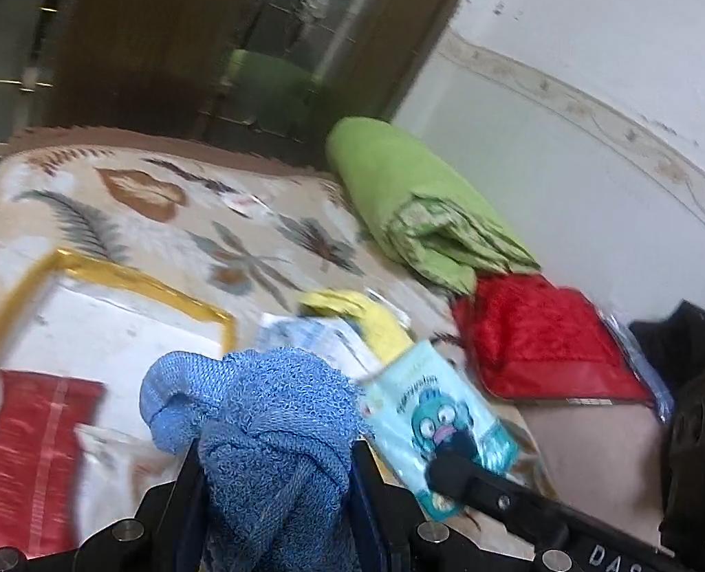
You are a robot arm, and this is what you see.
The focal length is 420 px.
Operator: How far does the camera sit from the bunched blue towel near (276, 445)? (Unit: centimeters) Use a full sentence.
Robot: The bunched blue towel near (276, 445) sits 9.0 centimeters from the camera.
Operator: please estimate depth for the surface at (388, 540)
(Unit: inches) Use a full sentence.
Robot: The range from the camera to the surface at (388, 540) is 2.8 inches.
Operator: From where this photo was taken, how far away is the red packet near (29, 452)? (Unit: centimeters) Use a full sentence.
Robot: The z-distance from the camera to the red packet near (29, 452) is 19.5 centimeters.
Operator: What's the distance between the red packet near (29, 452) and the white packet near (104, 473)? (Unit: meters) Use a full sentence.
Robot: The vector from the red packet near (29, 452) to the white packet near (104, 473) has a length of 0.054 meters.
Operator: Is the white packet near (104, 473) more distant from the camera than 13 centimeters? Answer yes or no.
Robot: yes
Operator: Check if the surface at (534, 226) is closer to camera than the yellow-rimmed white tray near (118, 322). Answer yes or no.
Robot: no
